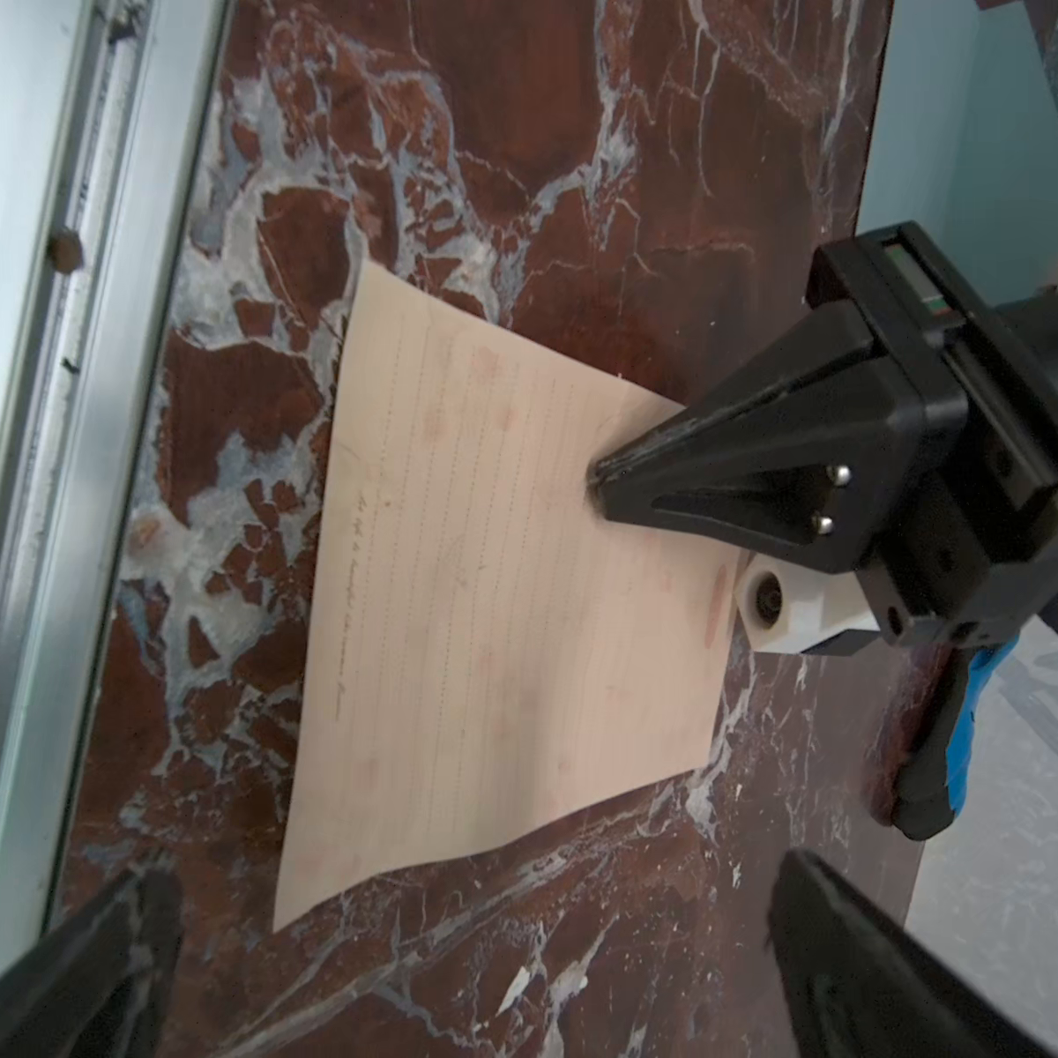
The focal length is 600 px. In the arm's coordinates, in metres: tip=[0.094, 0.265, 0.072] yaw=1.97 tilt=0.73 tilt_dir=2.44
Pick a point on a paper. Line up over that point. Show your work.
Paper: at (519, 659)
Going straight down, the gripper lands at: (312, 718)
Offset right in the picture ≈ 0.069 m
Offset up in the picture ≈ -0.001 m
Picture right, in the arm's axes = (cos(yaw), sin(yaw)) = (cos(1.97), sin(1.97)) = (-0.389, 0.921)
Picture up, in the arm's axes = (-sin(yaw), cos(yaw)) = (-0.921, -0.389)
Move = offset right × picture right + offset up × picture up = 0.069 × (-0.389, 0.921) + (-0.001) × (-0.921, -0.389) = (-0.026, 0.064) m
Goal = tip + move = (0.094, 0.265) + (-0.026, 0.064) = (0.068, 0.329) m
Distance to move = √((-0.026)² + 0.064²) = 0.069 m
Lined up to begin with (within 0.02 m)? 0.069 ≥ 0.02, so no
